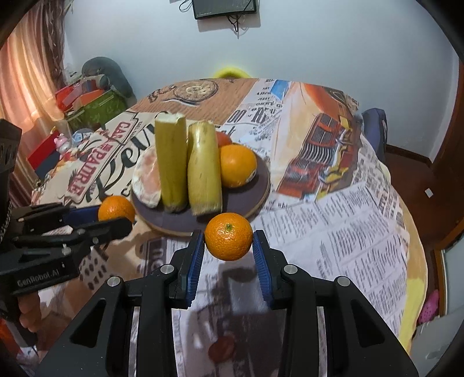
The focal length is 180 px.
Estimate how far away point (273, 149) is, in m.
0.28
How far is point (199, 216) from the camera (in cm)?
20.8
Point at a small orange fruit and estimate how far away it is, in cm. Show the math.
Position in the image: (228, 232)
Edge pixels: (228, 212), (228, 260)
Apparent span = 260 - 212 = 48 px
Physical span: about 3.2 cm
Distance from the camera = focal length * physical span / apparent span = 180 * 3.2 / 48 = 12.0 cm
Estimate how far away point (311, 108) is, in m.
0.34
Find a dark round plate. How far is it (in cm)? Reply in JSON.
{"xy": [244, 200], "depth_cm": 21.3}
